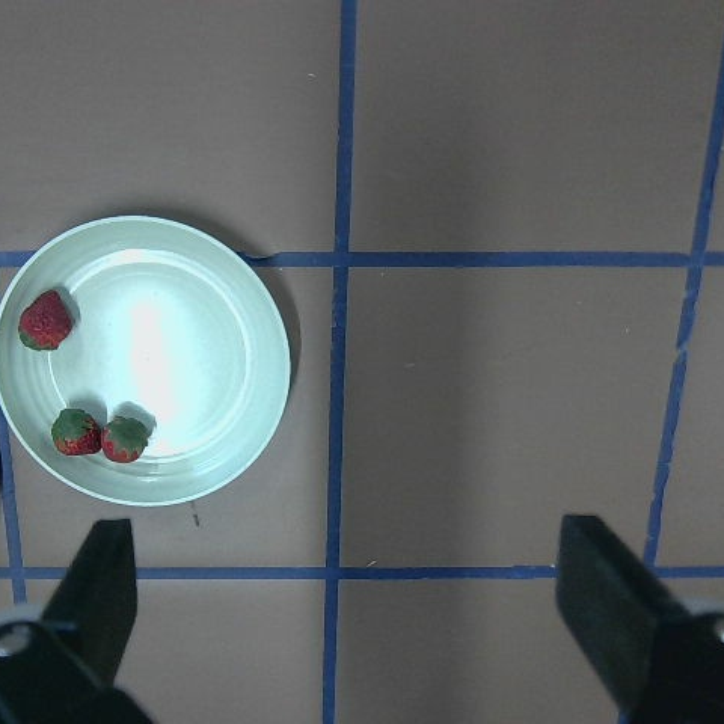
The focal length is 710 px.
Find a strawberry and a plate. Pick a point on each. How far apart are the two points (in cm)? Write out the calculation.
Strawberry: pixel (46, 325), depth ≈ 44.8 cm
Plate: pixel (177, 346), depth ≈ 48.1 cm
Offset across the image ≈ 7.9 cm
Depth offset = 48.1 − 44.8 = 3.3 cm
Total distance = √(offset across the image² + depth offset²) = √(7.9² + 3.3²) = 8.6 cm
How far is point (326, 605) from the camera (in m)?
0.54
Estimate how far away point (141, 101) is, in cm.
44.5
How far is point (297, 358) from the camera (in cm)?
48.8
